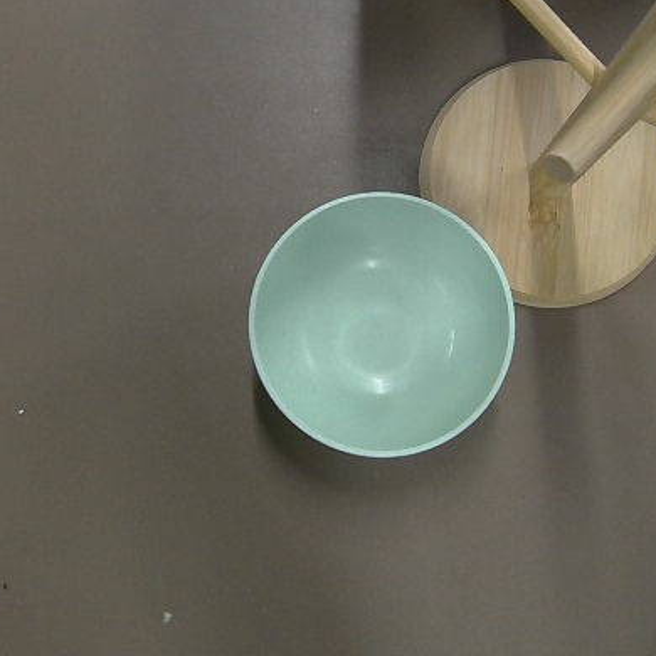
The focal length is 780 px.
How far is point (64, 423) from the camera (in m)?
0.438
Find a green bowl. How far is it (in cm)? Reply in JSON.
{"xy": [382, 323], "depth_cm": 44.0}
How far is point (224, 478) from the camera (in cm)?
43.2
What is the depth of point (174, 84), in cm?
48.0
